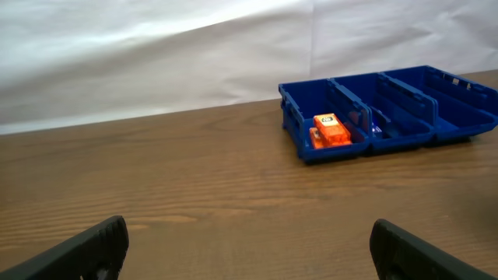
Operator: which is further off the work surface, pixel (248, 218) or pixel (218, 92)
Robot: Pixel (218, 92)
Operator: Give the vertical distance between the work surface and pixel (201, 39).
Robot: Approx. 6.2 inches
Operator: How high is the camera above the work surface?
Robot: Approx. 9.8 inches
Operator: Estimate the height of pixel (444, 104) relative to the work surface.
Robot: Approx. 1.2 inches
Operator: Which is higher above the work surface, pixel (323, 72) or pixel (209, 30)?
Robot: Pixel (209, 30)
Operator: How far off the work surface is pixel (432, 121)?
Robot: Approx. 2.0 inches
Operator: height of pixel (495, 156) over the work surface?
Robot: Approx. 0.0 inches
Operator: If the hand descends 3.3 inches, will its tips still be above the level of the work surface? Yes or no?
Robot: Yes
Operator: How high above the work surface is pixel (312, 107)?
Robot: Approx. 1.1 inches
